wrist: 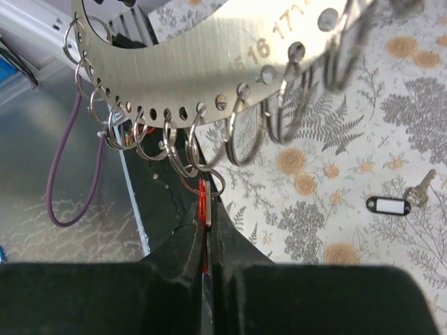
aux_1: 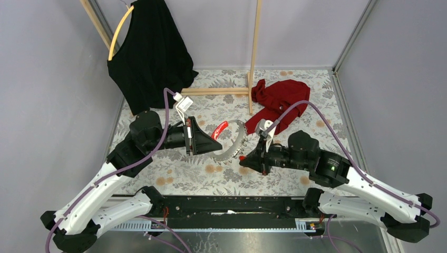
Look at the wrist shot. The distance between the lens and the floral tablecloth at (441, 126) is 398 millimetres.
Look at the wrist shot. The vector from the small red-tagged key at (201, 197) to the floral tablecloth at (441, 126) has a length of 401 millimetres.
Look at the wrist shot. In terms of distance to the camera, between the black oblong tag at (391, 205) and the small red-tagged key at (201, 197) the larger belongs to the black oblong tag.
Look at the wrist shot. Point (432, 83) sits 423 millimetres from the camera.
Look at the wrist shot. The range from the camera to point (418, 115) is 412 millimetres.
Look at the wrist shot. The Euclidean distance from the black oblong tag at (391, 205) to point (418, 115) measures 133 millimetres.
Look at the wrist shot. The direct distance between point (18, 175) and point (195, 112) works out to 652 millimetres.
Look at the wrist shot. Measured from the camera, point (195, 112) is 87 millimetres away.
